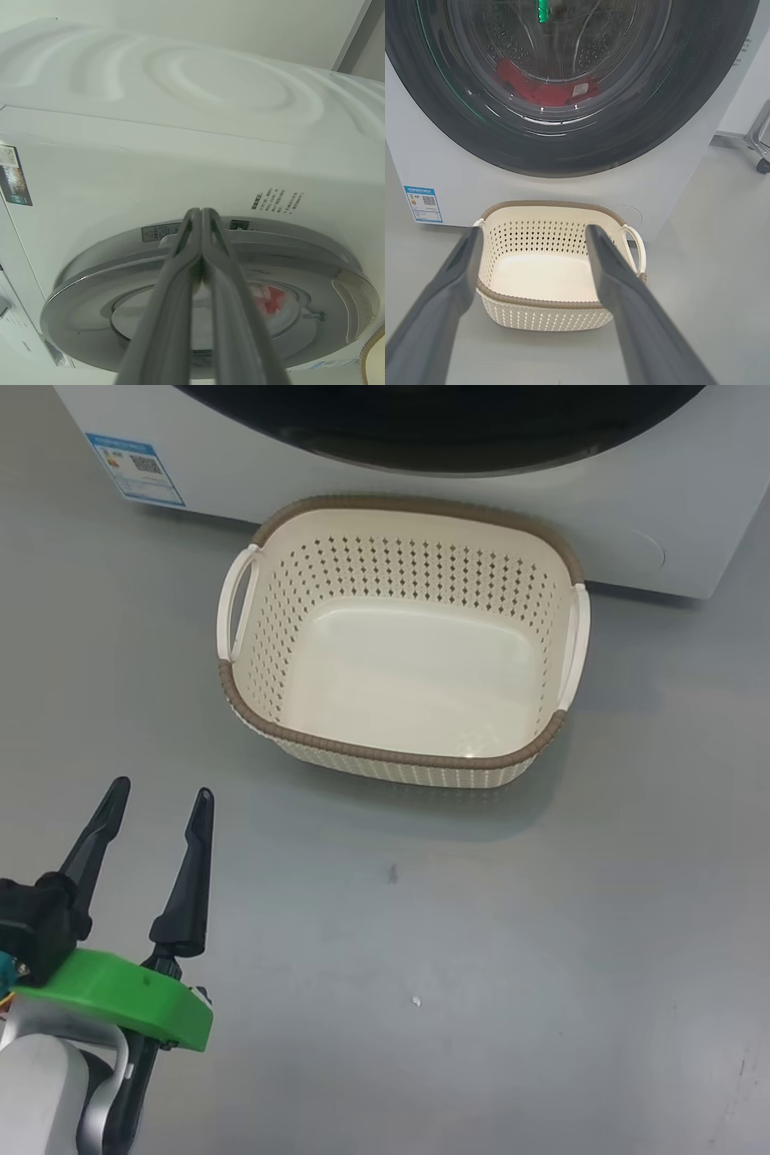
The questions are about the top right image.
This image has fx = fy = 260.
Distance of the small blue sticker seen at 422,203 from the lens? 43.9 centimetres.
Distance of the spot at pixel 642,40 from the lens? 33.8 centimetres.
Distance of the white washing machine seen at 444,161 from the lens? 38.6 centimetres.
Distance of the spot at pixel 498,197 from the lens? 44.4 centimetres.
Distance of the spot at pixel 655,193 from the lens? 47.1 centimetres.
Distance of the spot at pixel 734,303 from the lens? 54.5 centimetres.
